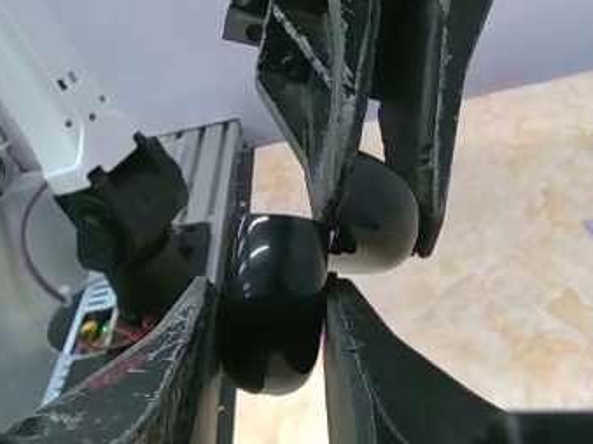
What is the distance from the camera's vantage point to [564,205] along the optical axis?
56.6 centimetres

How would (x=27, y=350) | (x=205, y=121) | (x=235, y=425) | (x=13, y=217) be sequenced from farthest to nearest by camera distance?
1. (x=205, y=121)
2. (x=13, y=217)
3. (x=27, y=350)
4. (x=235, y=425)

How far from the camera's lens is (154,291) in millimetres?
560

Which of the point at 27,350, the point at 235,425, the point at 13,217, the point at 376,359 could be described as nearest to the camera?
the point at 376,359

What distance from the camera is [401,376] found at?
9.1 cm

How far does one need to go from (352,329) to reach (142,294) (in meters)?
0.467

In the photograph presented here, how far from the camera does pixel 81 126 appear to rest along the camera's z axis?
471 mm

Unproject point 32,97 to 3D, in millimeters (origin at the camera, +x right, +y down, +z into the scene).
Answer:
(-177, -84, 455)

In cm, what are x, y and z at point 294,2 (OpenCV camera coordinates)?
(0.0, -6.3, 19.4)

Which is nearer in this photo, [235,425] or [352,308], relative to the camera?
[352,308]

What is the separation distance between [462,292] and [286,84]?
0.358 metres

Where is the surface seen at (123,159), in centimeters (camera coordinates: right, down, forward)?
(-12.6, -4.5, 49.7)

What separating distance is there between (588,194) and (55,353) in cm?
46.4

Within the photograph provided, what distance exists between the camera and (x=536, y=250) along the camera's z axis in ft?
1.745

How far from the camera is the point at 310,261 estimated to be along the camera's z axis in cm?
12.6

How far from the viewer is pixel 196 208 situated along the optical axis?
2.300 feet

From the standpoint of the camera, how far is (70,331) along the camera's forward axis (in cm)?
59.1

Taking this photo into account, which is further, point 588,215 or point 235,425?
point 588,215

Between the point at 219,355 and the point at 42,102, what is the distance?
0.377 metres

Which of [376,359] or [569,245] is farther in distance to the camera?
[569,245]

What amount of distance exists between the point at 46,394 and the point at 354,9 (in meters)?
0.474

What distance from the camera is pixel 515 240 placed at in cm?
54.8

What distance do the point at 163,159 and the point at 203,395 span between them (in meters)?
0.435
